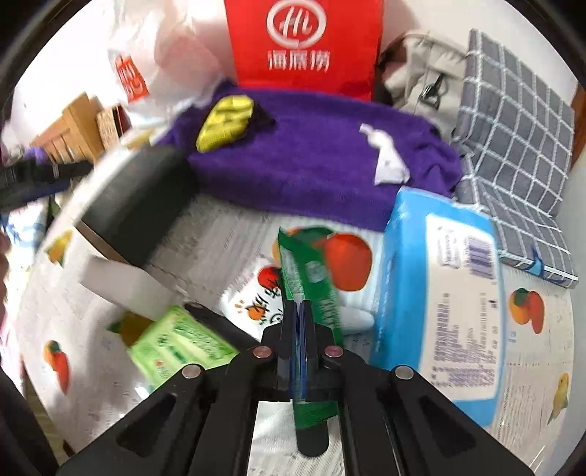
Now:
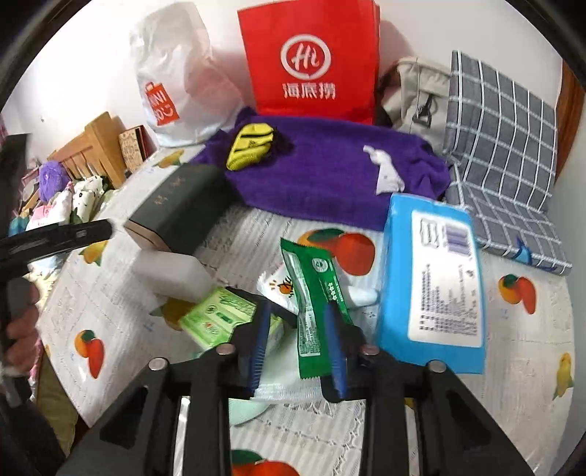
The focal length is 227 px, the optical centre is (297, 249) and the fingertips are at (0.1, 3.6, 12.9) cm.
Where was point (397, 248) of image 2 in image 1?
[407, 261]
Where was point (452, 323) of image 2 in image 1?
[470, 374]
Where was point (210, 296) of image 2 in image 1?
[164, 319]
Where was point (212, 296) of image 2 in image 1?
[165, 321]
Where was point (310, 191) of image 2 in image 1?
[293, 178]
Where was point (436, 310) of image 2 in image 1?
[452, 357]
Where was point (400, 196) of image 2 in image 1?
[411, 192]
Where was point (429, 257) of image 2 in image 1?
[447, 280]
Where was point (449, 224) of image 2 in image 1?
[472, 236]
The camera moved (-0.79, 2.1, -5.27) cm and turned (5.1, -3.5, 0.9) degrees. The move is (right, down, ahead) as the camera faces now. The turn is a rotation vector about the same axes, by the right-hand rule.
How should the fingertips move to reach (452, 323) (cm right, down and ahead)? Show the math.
Same point in image 1: (470, 374)
Lens distortion: too large to triangulate
Depth ≈ 12.2 cm
Right of the camera ≈ 10.6 cm
Down from the camera ≈ 5.1 cm
From the fingertips = (right, down, depth) - fingertips = (10.6, 5.1, 12.2) - (0.1, 3.6, 12.9) = (10.5, 1.5, -0.7) cm
Between the fingers? no
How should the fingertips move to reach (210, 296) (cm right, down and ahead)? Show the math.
Same point in image 1: (164, 319)
Lens distortion: too large to triangulate
Depth ≈ 18.4 cm
Right of the camera ≈ -7.5 cm
Down from the camera ≈ 4.1 cm
From the fingertips = (right, down, depth) - fingertips = (-7.5, 4.1, 18.4) - (0.1, 3.6, 12.9) = (-7.6, 0.5, 5.5) cm
Between the fingers? no
